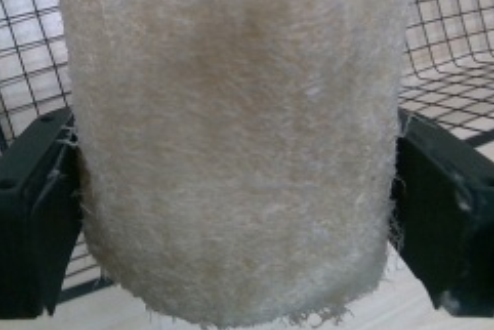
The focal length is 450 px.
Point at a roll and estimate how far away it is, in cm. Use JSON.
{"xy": [232, 89], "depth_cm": 6.4}
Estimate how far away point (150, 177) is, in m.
0.07
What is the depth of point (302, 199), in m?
0.07
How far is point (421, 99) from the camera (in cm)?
24.9
